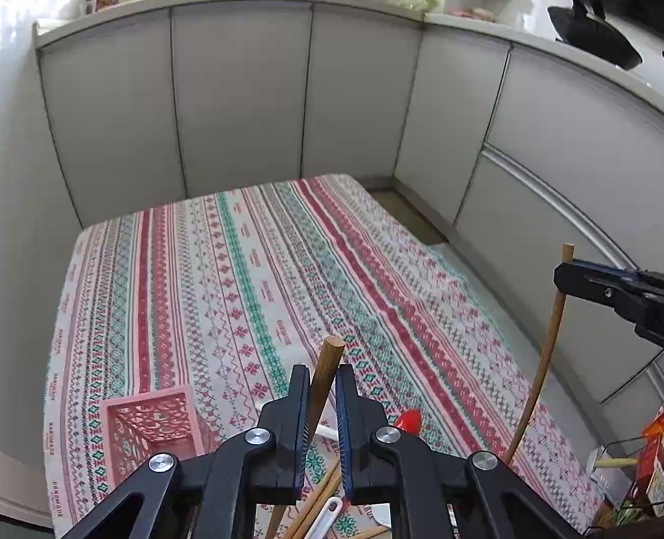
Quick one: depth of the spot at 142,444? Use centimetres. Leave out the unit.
21.3

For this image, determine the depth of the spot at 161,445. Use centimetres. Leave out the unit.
24.0

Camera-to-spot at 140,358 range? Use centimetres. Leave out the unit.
31.4

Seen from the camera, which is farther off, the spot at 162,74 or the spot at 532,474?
spot at 162,74

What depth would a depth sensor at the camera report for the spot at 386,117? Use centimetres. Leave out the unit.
106.8

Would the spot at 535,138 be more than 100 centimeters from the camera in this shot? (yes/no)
No

